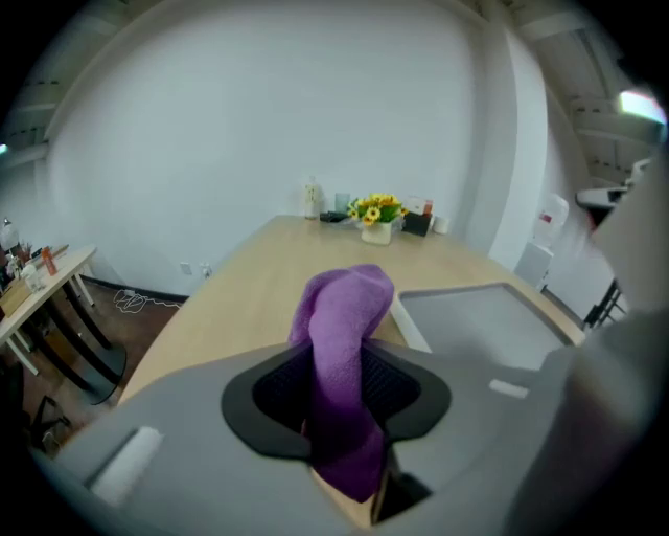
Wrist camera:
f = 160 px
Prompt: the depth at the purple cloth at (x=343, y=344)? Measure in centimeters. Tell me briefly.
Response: The estimated depth of the purple cloth at (x=343, y=344) from the camera is 9.5 centimeters.

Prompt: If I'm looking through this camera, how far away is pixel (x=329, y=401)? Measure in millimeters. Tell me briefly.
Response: The distance between the lens and pixel (x=329, y=401) is 82 millimeters.

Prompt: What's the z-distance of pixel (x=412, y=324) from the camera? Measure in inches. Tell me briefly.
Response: Pixel (x=412, y=324) has a depth from the camera of 7.3 inches.

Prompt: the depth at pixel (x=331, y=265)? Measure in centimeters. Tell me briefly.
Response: Measured from the camera, pixel (x=331, y=265) is 38.0 centimeters away.

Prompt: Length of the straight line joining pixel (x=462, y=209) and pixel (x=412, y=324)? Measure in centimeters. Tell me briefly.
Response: Measured point to point, pixel (x=462, y=209) and pixel (x=412, y=324) are 113.5 centimeters apart.

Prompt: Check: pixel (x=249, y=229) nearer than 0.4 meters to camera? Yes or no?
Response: No

